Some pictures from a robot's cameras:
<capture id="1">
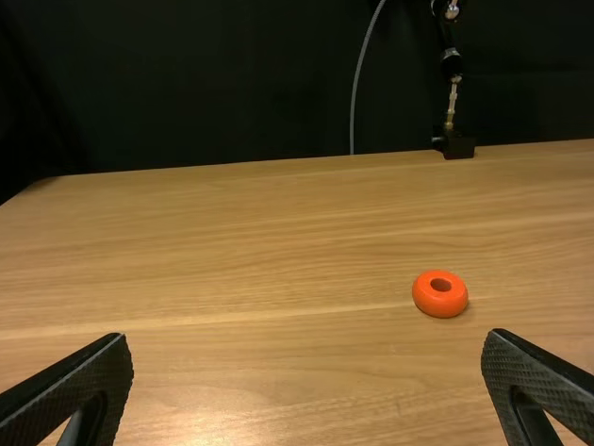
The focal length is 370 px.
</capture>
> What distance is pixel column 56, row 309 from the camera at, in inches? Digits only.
13.0
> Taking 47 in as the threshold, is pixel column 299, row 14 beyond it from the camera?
no
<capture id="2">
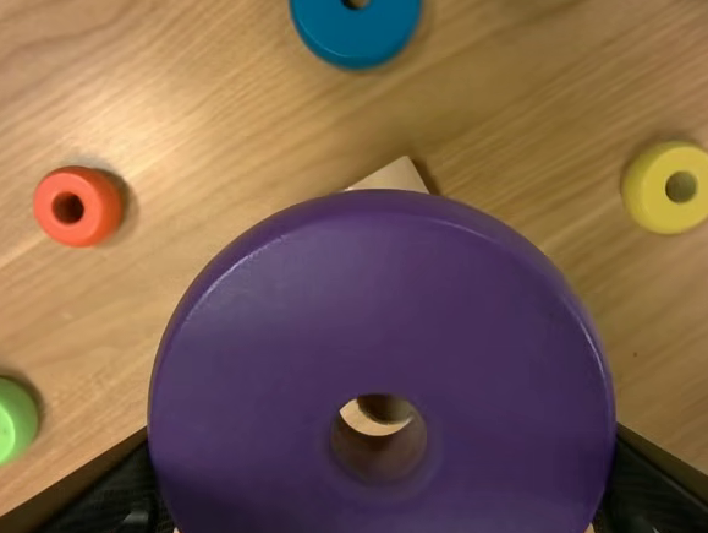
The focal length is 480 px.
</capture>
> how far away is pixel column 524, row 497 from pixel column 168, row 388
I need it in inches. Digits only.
2.4
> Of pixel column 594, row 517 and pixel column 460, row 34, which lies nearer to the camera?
pixel column 594, row 517
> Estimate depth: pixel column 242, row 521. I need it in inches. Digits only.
3.1
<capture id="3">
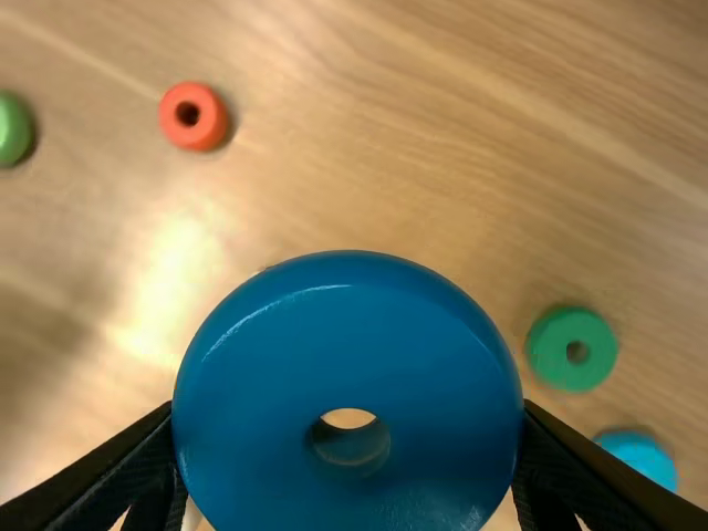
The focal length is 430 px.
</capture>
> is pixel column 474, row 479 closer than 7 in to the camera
yes
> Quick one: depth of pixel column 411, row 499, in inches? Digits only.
3.1
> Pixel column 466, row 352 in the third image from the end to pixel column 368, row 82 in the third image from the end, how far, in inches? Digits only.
20.1
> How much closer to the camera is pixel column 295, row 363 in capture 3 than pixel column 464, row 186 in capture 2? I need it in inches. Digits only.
7.7
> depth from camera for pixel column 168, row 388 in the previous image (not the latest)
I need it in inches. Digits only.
3.0
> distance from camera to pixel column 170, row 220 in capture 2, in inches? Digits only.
10.9
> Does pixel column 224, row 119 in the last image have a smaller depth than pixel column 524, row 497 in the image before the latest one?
no
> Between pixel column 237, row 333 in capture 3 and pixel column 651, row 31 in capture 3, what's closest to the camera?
pixel column 237, row 333 in capture 3
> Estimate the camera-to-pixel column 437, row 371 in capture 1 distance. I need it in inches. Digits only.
10.0
